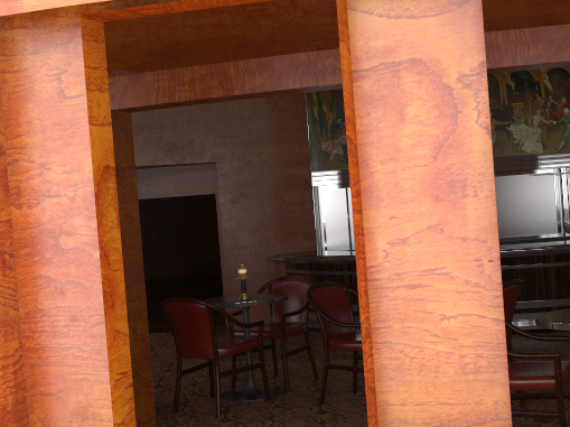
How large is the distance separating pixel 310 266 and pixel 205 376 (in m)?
5.49

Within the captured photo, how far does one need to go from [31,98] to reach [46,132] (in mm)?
131

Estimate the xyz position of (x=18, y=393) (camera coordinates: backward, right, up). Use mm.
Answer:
(-3465, -920, -623)

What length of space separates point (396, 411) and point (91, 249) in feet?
3.82

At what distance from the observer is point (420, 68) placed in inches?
121

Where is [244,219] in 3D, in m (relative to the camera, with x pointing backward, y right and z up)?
(-14.48, -0.58, -0.08)

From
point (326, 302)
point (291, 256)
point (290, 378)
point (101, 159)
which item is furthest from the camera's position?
point (291, 256)

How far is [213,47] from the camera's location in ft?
17.4

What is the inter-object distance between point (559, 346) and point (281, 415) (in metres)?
5.13

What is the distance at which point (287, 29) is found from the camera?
4905 millimetres

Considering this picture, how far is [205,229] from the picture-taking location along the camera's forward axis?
28142 mm

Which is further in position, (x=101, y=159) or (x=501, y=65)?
(x=501, y=65)

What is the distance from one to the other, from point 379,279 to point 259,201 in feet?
37.3

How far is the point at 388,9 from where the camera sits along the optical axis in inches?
122

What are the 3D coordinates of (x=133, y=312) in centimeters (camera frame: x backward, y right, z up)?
(-632, -95, -62)

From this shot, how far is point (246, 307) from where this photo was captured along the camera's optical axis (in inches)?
289

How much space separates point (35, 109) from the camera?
345 cm

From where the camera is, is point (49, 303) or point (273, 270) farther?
point (273, 270)

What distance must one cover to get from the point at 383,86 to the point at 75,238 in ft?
3.85

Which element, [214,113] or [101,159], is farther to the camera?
[214,113]

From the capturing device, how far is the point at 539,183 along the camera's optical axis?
49.1ft

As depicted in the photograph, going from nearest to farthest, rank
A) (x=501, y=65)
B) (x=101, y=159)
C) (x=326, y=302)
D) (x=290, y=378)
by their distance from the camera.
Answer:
(x=101, y=159) → (x=501, y=65) → (x=326, y=302) → (x=290, y=378)

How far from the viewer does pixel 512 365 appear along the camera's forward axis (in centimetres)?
523
